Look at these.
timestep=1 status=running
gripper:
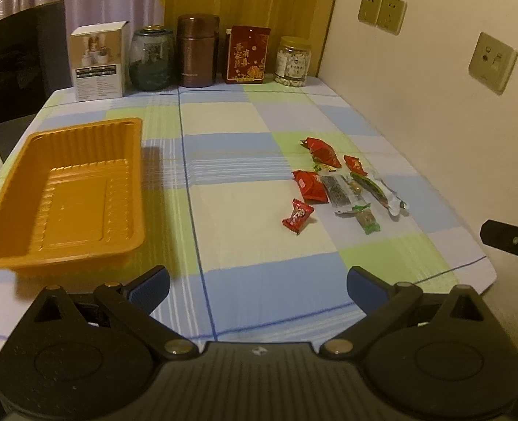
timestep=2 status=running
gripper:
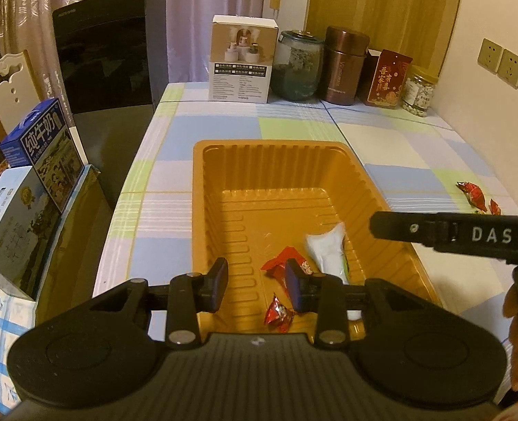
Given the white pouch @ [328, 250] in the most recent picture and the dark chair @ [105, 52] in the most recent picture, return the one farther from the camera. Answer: dark chair
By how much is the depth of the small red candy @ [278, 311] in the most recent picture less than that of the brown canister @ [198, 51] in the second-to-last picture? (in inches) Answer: 15.2
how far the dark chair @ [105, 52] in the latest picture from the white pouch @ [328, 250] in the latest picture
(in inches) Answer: 30.0
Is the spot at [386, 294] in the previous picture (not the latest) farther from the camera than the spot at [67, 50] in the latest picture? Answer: no
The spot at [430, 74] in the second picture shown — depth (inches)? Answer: 21.9
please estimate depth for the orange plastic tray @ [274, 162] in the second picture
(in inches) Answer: 13.2
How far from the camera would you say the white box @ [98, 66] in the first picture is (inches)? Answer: 19.9
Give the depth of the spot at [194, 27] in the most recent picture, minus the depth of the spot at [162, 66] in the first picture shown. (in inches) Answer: 21.6
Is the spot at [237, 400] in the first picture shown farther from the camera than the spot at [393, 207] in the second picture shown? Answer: no
